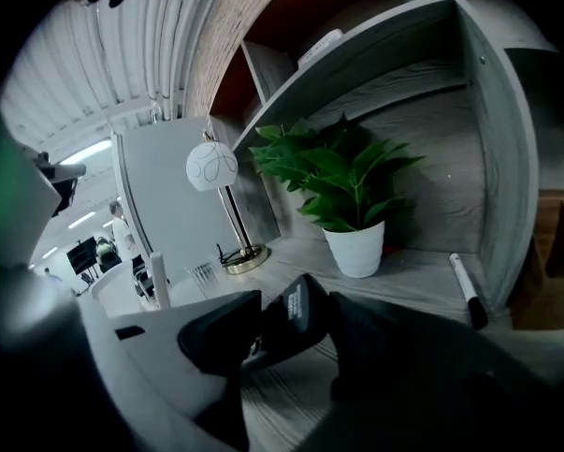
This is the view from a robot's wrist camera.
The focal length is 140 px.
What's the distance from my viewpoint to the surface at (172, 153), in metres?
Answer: 0.612 metres
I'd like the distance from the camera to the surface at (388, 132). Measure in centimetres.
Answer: 18.4 centimetres
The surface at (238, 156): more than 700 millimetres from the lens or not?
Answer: no
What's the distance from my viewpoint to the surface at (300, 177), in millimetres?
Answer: 260 millimetres
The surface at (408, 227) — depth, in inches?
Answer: 8.7 inches
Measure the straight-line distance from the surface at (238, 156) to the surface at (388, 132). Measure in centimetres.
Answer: 41.6 centimetres
